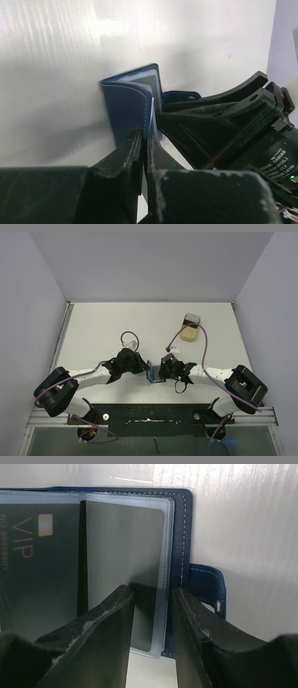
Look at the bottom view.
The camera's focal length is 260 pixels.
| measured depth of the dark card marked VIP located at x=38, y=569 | 0.136 meters. |
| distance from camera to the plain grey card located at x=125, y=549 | 0.155 meters. |
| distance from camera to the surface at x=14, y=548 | 0.122 meters. |
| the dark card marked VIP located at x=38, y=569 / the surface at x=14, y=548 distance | 0.018 meters. |
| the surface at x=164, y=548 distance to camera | 0.148 meters. |
